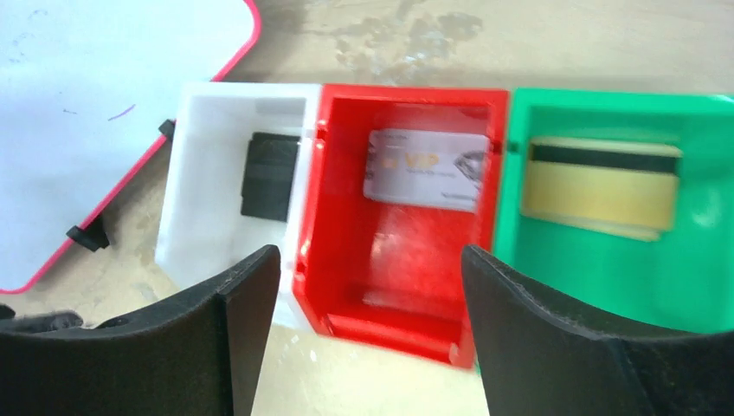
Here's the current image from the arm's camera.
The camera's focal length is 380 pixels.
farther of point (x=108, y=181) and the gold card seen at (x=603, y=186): point (x=108, y=181)
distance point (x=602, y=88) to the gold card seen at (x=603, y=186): 7.2 centimeters
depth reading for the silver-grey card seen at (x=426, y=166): 29.9 centimeters
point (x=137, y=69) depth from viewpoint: 32.2 centimeters
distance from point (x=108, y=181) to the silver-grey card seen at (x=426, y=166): 30.6 centimeters
